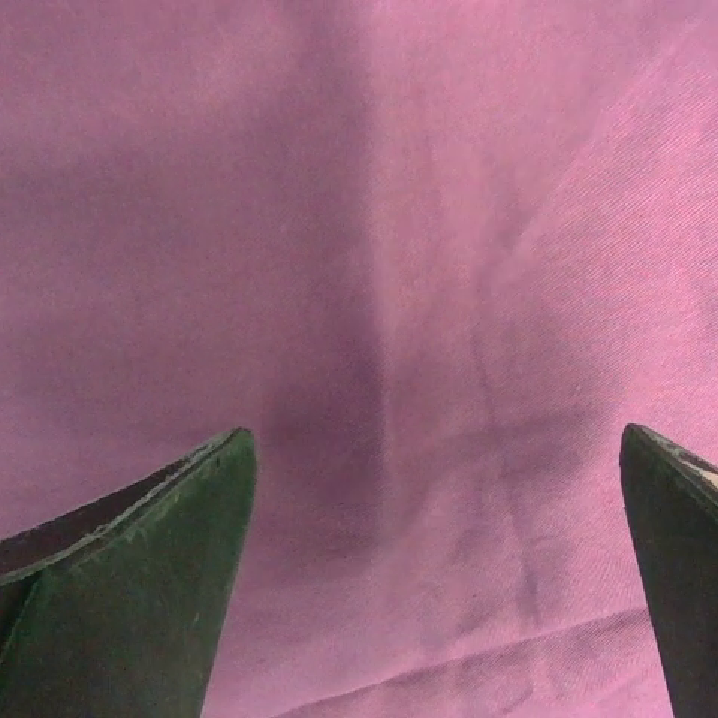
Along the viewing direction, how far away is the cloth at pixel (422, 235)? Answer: It's 14 cm away.
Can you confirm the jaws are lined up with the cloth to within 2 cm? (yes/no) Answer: no
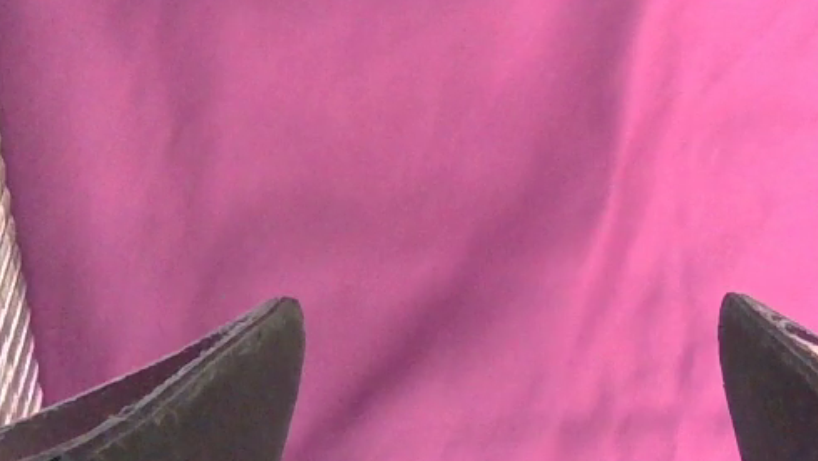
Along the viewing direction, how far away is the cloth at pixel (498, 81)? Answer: It's 25 cm away.
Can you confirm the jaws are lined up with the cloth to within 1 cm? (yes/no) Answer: no
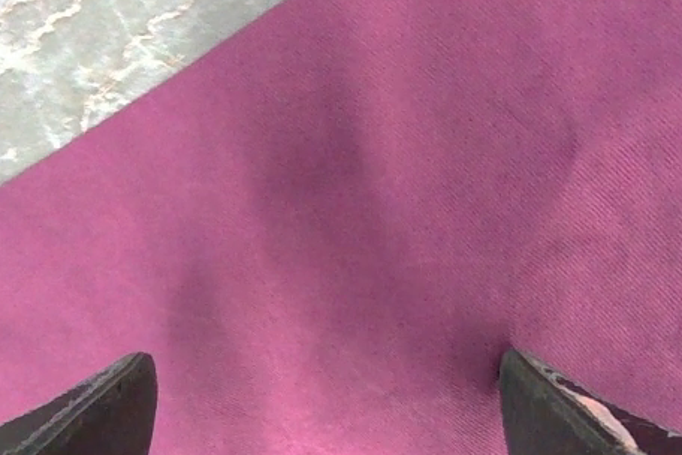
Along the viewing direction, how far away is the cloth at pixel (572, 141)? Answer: It's 13 cm away.
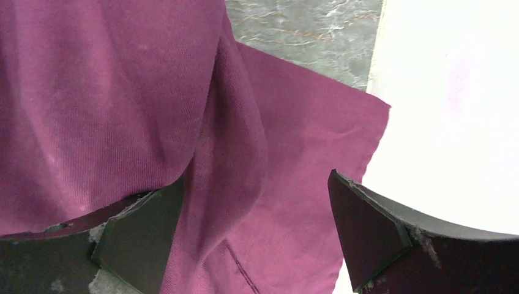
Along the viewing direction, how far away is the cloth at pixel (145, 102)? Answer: It's 12 cm away.
